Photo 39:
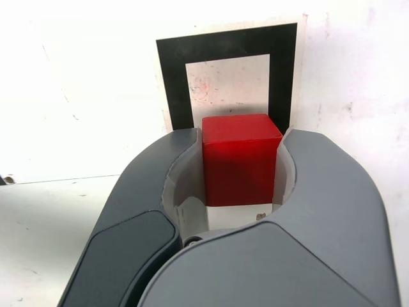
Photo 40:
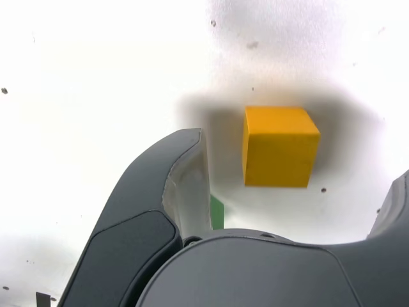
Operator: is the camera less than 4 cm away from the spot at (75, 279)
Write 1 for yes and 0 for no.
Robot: 0
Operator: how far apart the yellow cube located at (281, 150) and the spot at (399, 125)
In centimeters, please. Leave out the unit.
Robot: 9.8
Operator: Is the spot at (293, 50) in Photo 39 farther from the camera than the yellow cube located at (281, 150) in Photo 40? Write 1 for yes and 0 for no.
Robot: 1
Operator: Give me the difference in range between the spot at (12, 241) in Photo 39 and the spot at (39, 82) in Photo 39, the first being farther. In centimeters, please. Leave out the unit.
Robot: 9.4
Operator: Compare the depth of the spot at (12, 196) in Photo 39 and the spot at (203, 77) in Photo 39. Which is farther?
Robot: spot at (12, 196) in Photo 39
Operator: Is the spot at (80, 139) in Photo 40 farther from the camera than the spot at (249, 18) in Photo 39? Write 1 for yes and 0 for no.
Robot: 1
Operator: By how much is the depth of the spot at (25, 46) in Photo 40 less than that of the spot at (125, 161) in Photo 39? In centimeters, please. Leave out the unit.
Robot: 6.0
